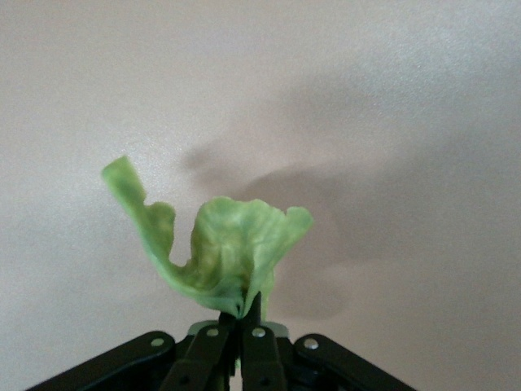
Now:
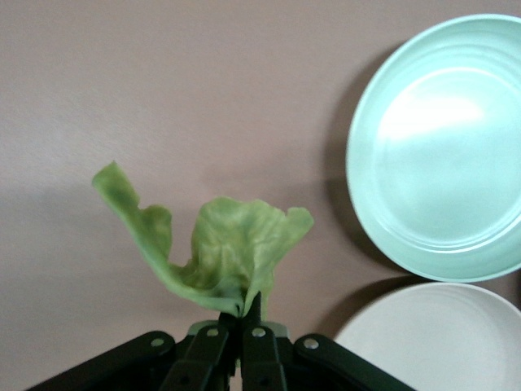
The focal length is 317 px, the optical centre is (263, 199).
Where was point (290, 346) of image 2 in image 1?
on the gripper
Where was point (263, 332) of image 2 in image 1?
on the gripper
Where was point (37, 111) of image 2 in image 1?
[252, 152]
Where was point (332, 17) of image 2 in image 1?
out of view
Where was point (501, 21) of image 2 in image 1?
out of view
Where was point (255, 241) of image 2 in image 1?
moved
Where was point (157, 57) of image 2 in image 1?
[382, 48]
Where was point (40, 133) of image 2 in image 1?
[259, 177]
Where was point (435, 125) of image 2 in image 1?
out of view
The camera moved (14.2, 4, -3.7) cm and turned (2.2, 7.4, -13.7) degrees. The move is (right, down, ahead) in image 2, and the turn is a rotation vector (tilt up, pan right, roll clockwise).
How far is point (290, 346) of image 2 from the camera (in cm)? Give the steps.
In image 1: it moves with the camera, so can't triangulate
Estimated depth ≈ 12.0 cm
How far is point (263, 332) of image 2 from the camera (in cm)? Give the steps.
In image 1: it moves with the camera, so can't triangulate
Estimated depth ≈ 11.8 cm
